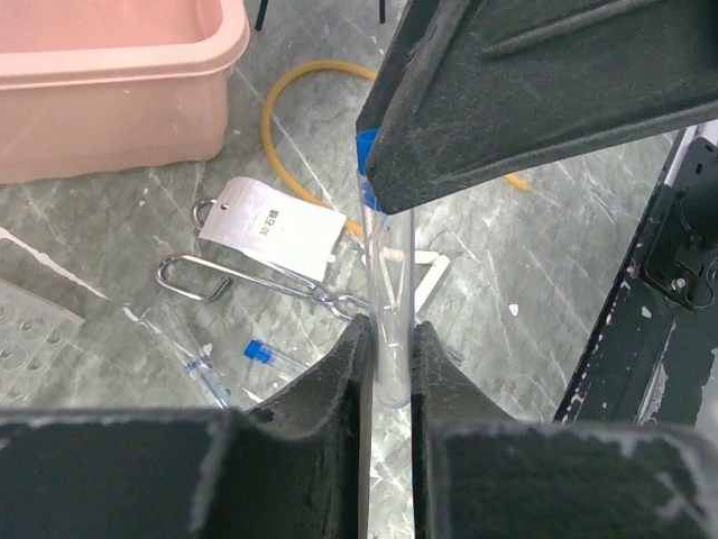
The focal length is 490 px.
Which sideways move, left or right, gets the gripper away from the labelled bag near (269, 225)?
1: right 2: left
1
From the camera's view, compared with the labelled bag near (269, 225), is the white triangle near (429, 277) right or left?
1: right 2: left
1
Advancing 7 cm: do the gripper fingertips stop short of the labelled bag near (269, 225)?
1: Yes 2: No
1
